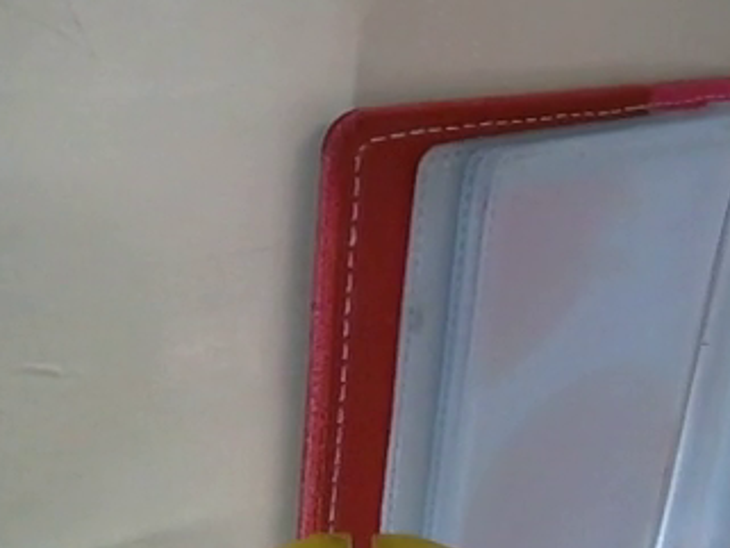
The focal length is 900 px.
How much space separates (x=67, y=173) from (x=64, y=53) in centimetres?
1.2

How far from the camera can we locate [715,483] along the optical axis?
0.176 m

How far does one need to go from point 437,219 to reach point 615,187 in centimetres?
3.1

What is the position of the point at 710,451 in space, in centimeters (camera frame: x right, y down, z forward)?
(6.5, 3.3, 17.1)

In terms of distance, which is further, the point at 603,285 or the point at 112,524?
the point at 603,285

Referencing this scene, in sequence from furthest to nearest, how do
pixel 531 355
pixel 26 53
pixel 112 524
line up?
pixel 531 355 → pixel 112 524 → pixel 26 53

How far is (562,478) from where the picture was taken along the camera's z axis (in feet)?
0.463

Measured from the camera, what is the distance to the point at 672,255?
0.139 meters

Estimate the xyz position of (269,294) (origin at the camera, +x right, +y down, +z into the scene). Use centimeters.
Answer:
(-1.1, 0.2, 10.6)

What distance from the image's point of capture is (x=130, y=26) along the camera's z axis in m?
0.084

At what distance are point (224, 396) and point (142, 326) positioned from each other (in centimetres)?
1.5

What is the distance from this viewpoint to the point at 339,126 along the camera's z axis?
10.0 centimetres

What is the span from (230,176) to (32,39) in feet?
0.084

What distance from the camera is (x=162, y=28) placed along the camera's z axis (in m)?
0.086

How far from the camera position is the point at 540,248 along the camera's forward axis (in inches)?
4.69

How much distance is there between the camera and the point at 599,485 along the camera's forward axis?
14.9cm

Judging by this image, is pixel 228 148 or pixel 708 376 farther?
pixel 708 376

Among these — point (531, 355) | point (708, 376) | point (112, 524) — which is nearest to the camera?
point (112, 524)

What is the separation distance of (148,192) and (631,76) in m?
0.077

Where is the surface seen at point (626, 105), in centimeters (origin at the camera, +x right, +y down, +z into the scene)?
(3.8, -2.5, 13.0)

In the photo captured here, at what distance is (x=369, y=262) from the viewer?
10.6 centimetres

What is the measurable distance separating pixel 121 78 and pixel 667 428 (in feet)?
0.373

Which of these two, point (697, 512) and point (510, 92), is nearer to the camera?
point (510, 92)
